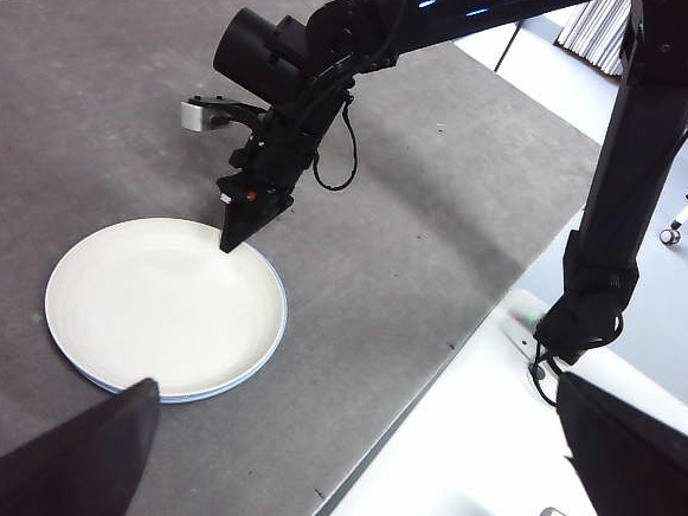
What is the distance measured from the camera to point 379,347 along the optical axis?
563mm

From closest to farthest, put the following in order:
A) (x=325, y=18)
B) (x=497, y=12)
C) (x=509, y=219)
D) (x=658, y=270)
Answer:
1. (x=497, y=12)
2. (x=325, y=18)
3. (x=509, y=219)
4. (x=658, y=270)

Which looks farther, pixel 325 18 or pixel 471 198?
pixel 471 198

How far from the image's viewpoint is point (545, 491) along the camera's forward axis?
0.506m

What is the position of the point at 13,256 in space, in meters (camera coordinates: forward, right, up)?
(0.518, -0.310, 0.002)

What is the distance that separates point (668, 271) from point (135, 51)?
2.091m

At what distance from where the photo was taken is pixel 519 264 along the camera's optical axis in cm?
71.2

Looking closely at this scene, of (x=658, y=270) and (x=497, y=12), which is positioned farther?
(x=658, y=270)

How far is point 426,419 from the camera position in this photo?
0.522 metres

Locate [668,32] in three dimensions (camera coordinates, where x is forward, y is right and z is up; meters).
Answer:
(0.392, 0.240, 0.167)

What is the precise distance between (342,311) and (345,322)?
0.013 meters

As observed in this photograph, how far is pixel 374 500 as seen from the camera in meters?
0.460

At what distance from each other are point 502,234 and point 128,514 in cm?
55.4

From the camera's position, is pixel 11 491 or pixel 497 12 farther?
pixel 497 12

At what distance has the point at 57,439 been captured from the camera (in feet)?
0.310

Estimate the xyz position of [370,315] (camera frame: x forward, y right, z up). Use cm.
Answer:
(58.6, 2.9, -6.3)

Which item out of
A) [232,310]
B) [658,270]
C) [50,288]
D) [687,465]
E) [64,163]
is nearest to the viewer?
[687,465]

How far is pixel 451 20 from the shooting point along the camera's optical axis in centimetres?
42.0

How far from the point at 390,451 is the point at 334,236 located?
0.263 meters

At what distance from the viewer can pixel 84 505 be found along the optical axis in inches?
3.79

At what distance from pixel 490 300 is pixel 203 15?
648 mm

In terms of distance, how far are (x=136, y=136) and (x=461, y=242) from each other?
428 mm

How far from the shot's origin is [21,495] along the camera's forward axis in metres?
0.081
